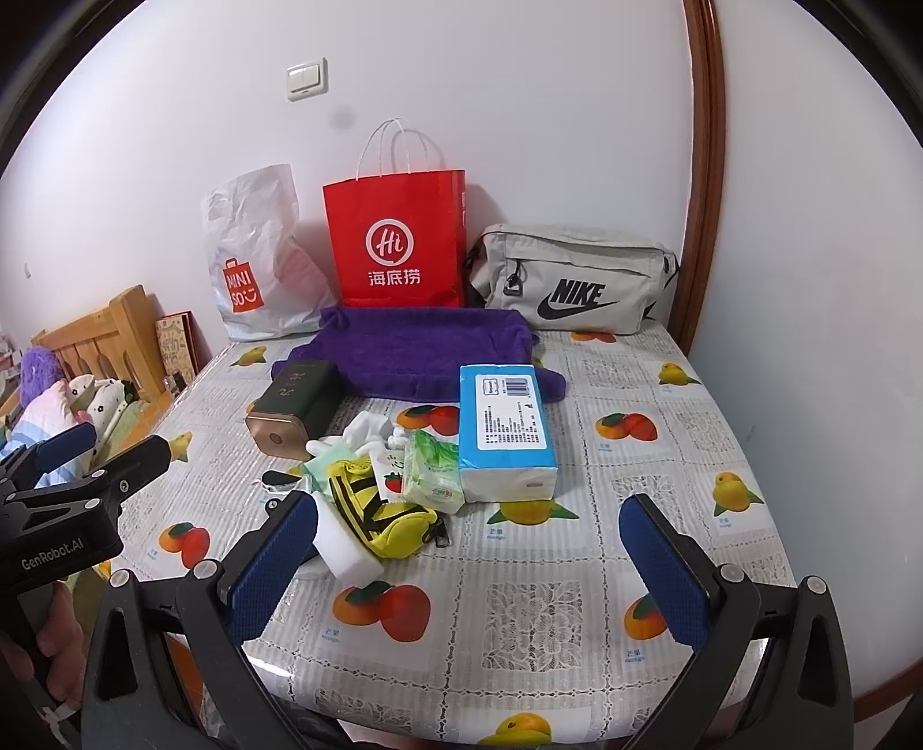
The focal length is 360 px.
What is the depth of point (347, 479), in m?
0.318
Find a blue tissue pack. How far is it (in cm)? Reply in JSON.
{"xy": [507, 462], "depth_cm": 30.6}
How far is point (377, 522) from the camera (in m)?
0.287
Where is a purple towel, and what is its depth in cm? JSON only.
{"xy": [389, 352], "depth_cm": 55.5}
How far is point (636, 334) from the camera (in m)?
0.611
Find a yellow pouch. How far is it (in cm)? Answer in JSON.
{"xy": [392, 529], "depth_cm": 27.0}
